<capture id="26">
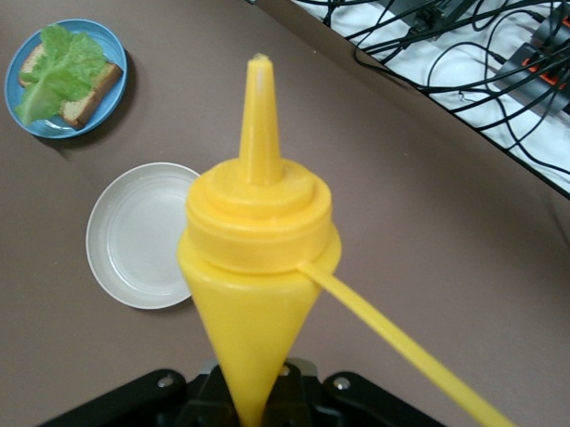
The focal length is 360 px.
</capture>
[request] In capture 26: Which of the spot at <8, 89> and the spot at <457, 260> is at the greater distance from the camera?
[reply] The spot at <8, 89> is more distant.
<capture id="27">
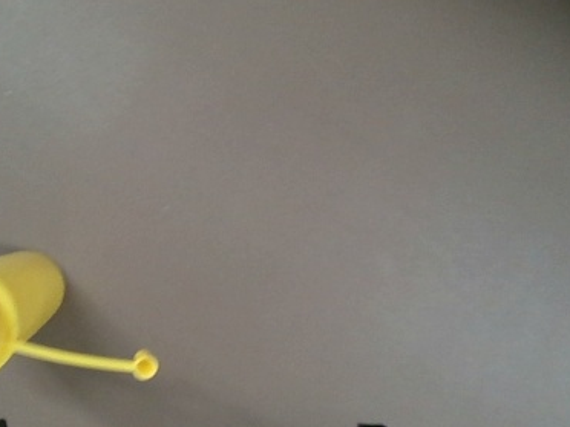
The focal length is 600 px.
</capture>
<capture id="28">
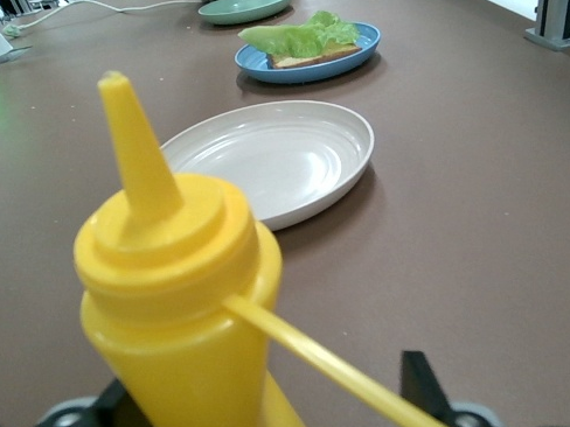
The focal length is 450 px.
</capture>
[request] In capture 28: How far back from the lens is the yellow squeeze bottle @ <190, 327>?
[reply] About 0.096 m.
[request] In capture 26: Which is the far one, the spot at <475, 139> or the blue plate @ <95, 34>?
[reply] The blue plate @ <95, 34> is further.
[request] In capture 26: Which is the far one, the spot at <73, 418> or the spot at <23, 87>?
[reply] The spot at <23, 87> sits farther back.
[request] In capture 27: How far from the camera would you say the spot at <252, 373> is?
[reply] I'd estimate 0.382 m.
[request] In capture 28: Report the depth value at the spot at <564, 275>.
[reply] It's about 0.246 m away.
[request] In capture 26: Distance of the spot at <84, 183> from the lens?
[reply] 0.540 m, roughly.
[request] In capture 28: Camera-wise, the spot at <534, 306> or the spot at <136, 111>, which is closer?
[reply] Going with the spot at <136, 111>.
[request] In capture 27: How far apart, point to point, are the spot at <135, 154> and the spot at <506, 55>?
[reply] The distance is about 0.257 m.
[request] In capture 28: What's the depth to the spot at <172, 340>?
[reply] Roughly 0.096 m from the viewpoint.
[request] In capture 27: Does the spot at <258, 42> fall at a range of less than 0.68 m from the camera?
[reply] Yes
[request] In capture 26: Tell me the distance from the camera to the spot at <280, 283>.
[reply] The depth is 0.094 m.
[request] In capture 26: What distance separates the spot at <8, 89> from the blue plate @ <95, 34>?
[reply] I'd say 0.157 m.
